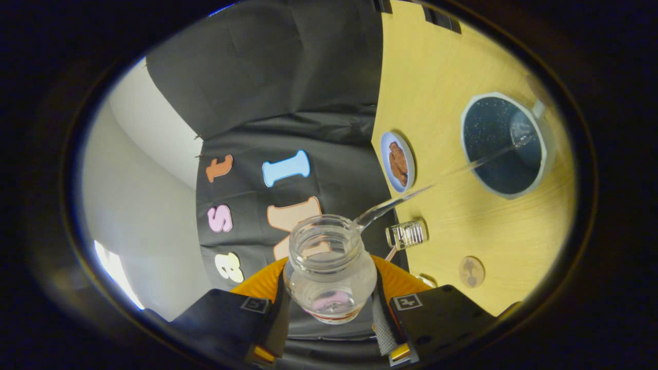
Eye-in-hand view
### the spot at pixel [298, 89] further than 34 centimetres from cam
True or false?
true

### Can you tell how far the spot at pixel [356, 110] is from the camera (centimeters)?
91.5 centimetres

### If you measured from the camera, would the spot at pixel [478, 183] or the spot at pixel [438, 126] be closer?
the spot at pixel [478, 183]

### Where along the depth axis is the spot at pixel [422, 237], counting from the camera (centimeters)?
38.9 centimetres

